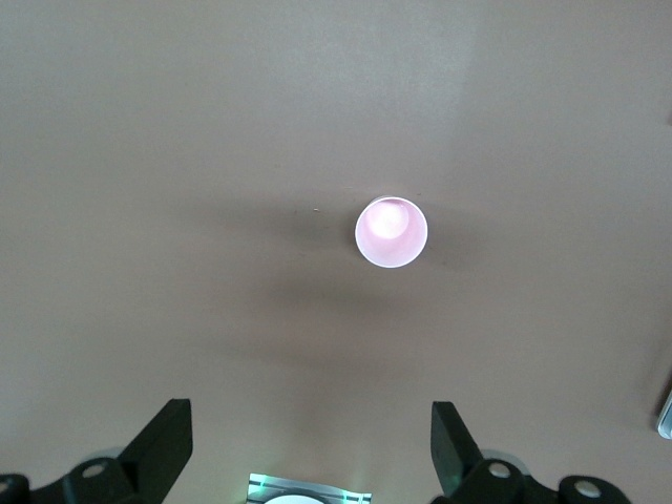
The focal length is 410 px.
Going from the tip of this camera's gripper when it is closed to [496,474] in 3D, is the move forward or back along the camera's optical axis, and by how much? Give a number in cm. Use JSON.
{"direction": "back", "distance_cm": 6.2}

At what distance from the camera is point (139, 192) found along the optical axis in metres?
0.514

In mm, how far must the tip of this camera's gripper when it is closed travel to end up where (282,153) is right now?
381

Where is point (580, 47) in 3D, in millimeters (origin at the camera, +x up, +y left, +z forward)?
(229, -265, 443)

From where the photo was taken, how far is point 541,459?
0.609 meters

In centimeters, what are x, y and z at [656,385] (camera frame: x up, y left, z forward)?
(-18.1, -44.3, 56.3)

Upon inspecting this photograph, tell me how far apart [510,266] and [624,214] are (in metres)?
0.147

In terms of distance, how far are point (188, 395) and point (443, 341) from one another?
382 mm

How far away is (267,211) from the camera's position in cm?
51.5

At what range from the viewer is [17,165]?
510 mm

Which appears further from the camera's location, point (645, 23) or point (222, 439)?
point (222, 439)

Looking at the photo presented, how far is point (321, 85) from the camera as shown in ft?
1.531

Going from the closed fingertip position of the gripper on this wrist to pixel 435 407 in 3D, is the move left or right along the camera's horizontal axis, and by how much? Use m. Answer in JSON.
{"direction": "right", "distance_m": 0.045}

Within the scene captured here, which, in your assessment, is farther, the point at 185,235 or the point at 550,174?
the point at 185,235

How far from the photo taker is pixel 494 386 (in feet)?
1.890

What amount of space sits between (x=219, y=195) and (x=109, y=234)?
16.2 cm

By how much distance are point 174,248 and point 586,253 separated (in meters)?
0.531

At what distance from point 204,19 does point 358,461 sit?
0.635m

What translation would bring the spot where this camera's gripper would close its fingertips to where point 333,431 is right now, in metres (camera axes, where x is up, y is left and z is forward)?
(-0.201, -0.001, 0.447)

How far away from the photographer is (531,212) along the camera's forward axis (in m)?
0.500

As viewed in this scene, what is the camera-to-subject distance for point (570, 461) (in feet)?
1.994

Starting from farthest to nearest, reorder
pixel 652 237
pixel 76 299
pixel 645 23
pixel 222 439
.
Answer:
1. pixel 222 439
2. pixel 76 299
3. pixel 652 237
4. pixel 645 23

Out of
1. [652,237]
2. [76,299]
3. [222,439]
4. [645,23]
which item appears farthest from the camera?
[222,439]

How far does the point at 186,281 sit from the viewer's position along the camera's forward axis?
1.798ft

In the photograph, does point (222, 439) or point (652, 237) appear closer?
point (652, 237)

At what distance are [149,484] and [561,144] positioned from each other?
51.6 cm

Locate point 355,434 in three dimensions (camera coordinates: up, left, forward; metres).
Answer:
(-0.268, -0.024, 0.612)
